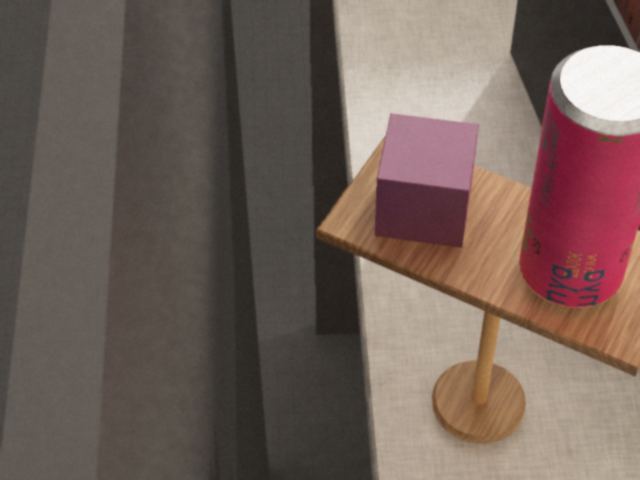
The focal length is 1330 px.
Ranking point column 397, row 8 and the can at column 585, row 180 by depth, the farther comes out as point column 397, row 8.
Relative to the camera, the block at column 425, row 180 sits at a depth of 0.655 m.
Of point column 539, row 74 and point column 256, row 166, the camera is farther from point column 256, row 166.
